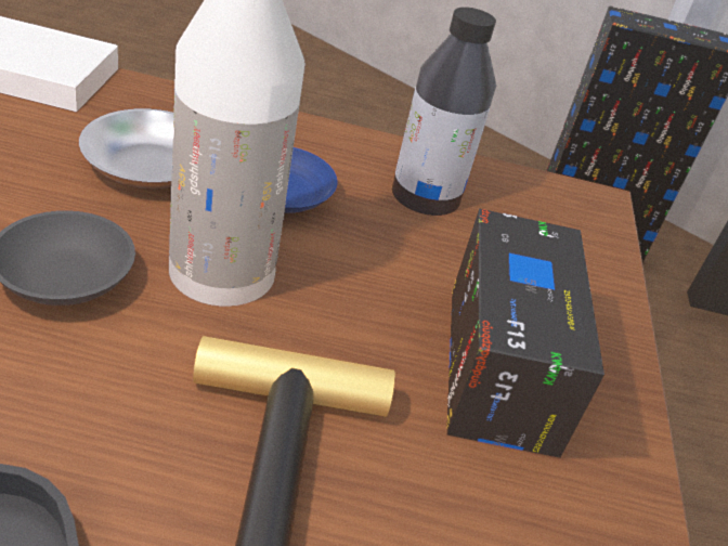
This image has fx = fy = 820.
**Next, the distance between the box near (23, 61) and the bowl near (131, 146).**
approximately 0.12 m

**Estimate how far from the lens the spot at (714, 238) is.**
approximately 2.46 m

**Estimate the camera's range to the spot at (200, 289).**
approximately 0.51 m

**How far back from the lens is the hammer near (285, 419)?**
approximately 0.43 m

